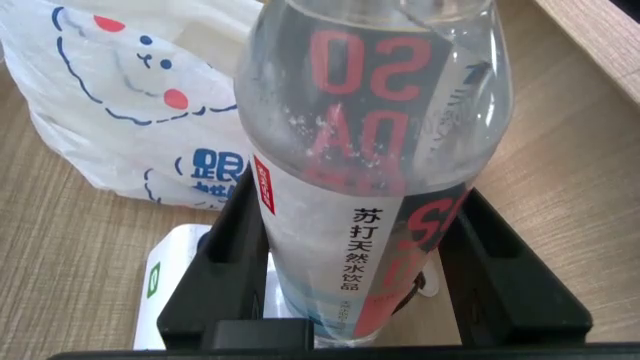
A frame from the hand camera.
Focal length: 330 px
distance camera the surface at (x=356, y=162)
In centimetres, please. In camera coordinates, the surface at (x=356, y=162) has a depth of 6.2 centimetres.
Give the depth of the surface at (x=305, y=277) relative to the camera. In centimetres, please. The surface at (x=305, y=277) lies at roughly 9.6 centimetres from the camera.
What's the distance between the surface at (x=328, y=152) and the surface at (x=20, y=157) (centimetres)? The distance from the surface at (x=328, y=152) to the surface at (x=20, y=157) is 23.9 centimetres.
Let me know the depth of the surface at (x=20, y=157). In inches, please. The distance between the lens and the surface at (x=20, y=157) is 8.1 inches.
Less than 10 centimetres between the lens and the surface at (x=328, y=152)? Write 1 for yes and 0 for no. 1
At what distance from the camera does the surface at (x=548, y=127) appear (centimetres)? From where the picture was taken, the surface at (x=548, y=127) is about 33.9 centimetres away.
